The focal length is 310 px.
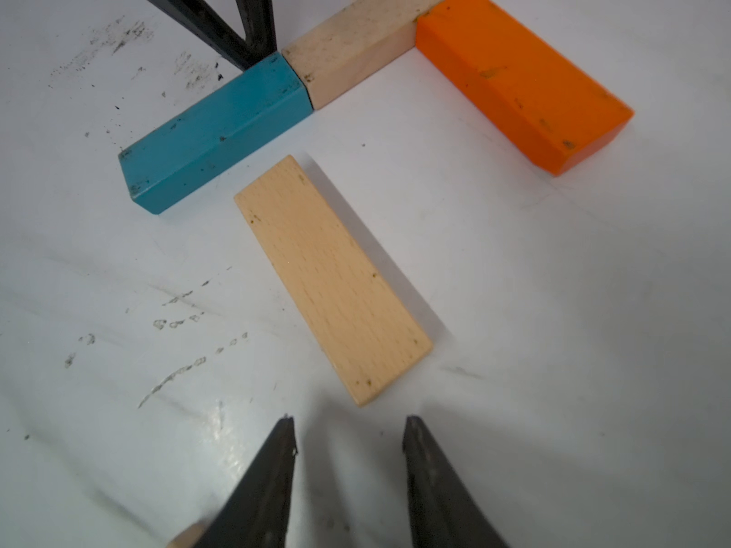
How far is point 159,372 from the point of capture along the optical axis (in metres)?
0.116

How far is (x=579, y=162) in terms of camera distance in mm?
120

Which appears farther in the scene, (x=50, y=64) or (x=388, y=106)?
(x=50, y=64)

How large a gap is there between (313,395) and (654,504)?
0.327 feet

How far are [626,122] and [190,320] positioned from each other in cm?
17.6

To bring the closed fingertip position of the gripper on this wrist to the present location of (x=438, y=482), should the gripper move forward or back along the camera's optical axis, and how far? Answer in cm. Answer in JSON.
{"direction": "back", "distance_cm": 2.3}

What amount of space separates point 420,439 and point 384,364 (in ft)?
0.070

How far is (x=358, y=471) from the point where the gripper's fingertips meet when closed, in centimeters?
1.2

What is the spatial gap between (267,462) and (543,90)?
0.147m

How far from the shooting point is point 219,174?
140mm

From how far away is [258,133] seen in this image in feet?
0.441

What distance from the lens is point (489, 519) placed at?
0.093 meters

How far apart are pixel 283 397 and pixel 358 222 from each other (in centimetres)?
6.8

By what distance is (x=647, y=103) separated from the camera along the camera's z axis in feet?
0.409

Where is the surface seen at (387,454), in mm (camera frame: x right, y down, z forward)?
(7, 54, 100)

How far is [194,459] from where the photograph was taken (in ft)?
0.347

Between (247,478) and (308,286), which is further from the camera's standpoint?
(308,286)

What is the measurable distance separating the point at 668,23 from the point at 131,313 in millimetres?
255

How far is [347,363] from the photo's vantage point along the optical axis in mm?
98

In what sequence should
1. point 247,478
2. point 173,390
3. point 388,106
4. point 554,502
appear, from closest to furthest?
point 247,478, point 554,502, point 173,390, point 388,106

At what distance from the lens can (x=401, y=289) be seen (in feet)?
0.376

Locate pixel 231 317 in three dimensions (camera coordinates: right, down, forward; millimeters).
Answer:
(-53, 16, 119)

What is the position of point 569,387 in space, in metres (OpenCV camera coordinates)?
(0.063, 0.033, 0.100)

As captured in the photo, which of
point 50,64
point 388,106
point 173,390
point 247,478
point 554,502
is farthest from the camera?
point 50,64

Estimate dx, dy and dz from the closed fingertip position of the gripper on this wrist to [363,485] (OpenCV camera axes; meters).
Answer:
(0.005, 0.014, 0.002)

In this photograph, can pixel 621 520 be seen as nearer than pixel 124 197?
Yes

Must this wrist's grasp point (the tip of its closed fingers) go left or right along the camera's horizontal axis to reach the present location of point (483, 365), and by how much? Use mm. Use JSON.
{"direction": "right", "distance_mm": 44}
